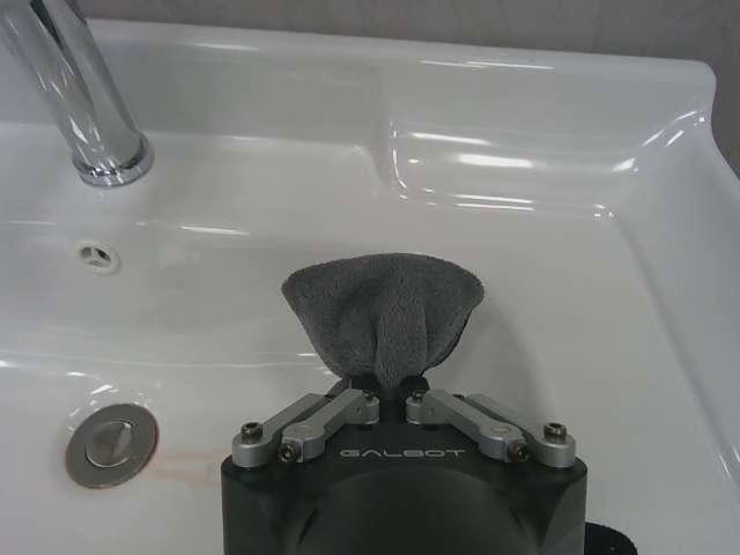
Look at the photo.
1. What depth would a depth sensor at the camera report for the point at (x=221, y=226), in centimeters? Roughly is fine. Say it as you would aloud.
twenty-nine centimetres
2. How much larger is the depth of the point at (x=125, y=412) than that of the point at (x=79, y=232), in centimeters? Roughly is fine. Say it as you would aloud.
five centimetres
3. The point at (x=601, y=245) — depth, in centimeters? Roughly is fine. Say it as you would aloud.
thirty centimetres
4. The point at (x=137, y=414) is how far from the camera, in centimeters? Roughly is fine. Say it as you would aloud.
thirty-three centimetres
